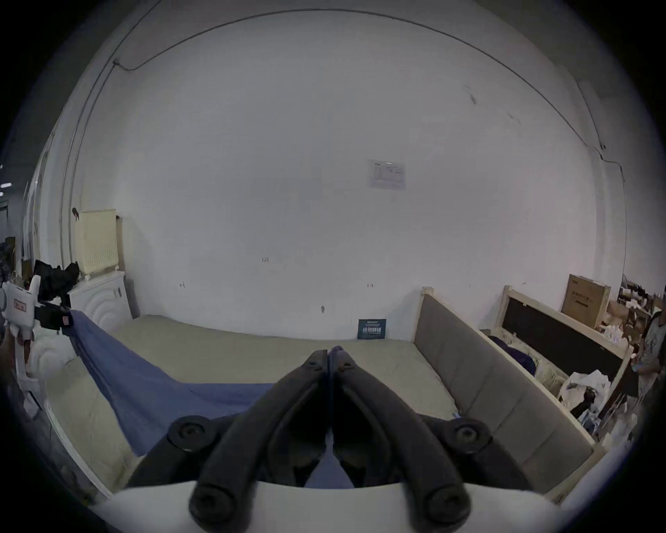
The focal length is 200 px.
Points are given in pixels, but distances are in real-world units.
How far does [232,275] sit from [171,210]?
648mm

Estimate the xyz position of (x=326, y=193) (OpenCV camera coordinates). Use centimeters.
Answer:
(-3.6, -39.4, 101.7)

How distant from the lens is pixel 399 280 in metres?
1.122

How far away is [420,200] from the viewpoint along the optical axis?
1.035m

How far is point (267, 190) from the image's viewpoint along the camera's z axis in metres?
1.004

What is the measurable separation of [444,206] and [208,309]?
1.634 meters

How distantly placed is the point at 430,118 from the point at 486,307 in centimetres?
139.7

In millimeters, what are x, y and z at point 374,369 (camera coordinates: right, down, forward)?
(200, 492, 855)

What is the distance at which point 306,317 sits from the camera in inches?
45.31

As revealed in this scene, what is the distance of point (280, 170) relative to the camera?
38.71 inches

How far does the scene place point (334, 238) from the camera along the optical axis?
106.8 centimetres

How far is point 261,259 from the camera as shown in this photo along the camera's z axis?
107.7 centimetres

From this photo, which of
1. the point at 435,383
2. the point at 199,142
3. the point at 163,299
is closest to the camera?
the point at 435,383

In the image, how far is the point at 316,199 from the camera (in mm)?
1023

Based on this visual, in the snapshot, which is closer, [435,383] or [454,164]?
[435,383]

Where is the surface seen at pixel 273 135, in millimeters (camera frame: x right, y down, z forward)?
(-344, -751, 937)

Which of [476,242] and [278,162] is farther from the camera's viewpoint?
[476,242]

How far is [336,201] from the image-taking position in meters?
1.028

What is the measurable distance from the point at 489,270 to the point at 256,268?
5.157ft

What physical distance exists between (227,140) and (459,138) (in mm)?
1469

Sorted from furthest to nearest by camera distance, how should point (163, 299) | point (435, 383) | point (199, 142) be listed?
point (163, 299), point (199, 142), point (435, 383)

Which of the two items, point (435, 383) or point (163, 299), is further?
point (163, 299)

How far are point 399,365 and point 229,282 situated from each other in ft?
3.498
